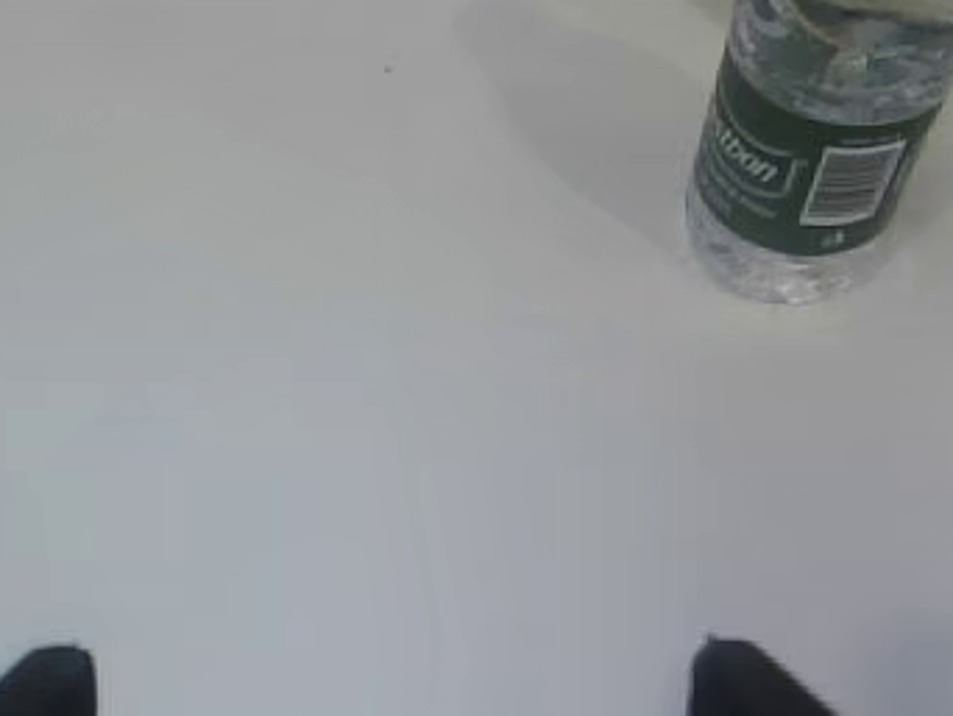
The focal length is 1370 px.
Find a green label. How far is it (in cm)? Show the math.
Location: (798, 188)
Endpoints: (704, 143), (901, 192)
Size in pixels = √((901 - 704)² + (192 - 143)²) = 203 px
Physical size ≈ 5.4 cm
Distance = focal length · physical size / size in pixels = 1370 · 5.4 / 203 = 36.4 cm
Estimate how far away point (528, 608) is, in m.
0.361
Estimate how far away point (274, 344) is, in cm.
41.0
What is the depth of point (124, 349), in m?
0.411
